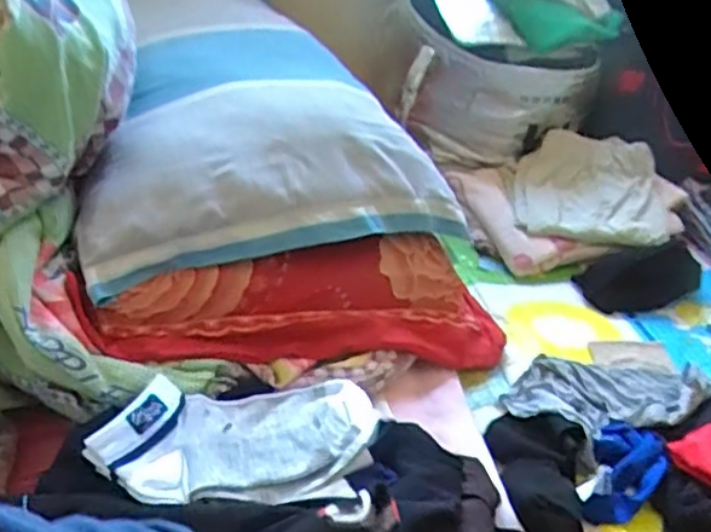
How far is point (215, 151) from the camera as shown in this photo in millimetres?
650

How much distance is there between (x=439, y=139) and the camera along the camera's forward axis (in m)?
1.072

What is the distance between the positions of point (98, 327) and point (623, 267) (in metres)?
0.626

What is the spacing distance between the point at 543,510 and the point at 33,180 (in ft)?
1.616

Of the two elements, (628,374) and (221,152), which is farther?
(628,374)

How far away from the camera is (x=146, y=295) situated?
23.90 inches

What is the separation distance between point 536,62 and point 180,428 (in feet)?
2.432

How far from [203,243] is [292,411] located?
176 millimetres

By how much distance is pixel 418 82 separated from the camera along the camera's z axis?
1.033m

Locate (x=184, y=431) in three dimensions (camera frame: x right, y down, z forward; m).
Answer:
(-0.125, 0.120, 0.515)

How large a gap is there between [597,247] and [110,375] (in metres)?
0.627

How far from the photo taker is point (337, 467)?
500mm

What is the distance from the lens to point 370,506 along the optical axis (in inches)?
16.52

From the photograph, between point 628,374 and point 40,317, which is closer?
point 40,317

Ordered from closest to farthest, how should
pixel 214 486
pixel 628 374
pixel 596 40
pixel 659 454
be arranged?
pixel 214 486
pixel 659 454
pixel 628 374
pixel 596 40

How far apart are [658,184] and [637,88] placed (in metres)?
0.147

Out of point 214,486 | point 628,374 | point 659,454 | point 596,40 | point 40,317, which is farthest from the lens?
point 596,40

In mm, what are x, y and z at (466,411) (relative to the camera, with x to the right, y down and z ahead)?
(108, 143, 692)

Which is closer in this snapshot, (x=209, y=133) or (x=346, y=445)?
(x=346, y=445)

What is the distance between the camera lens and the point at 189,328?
626 mm

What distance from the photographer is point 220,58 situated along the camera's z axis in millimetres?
765

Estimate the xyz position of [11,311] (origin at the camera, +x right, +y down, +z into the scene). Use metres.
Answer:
(-0.264, 0.035, 0.542)

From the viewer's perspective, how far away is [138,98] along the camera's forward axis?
0.727 meters
